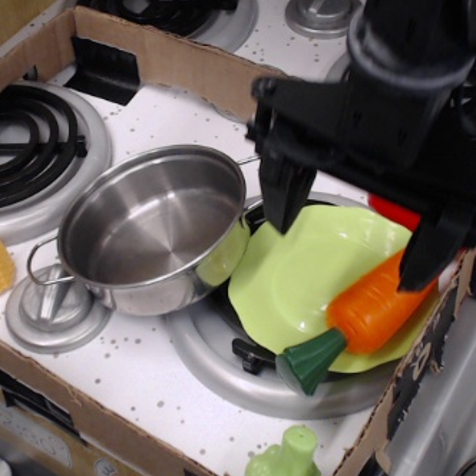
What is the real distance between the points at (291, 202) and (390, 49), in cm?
10.8
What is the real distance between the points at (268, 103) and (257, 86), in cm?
0.8
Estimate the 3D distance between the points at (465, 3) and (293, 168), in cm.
11.2
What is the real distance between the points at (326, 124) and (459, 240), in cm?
6.2
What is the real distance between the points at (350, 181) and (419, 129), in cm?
5.0
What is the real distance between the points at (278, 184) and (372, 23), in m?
0.09
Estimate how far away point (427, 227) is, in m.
0.31
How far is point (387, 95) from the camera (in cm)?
27.7
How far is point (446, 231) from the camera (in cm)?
30.4
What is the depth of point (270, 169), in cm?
32.9
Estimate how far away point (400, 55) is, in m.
0.26
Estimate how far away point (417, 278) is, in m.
0.33
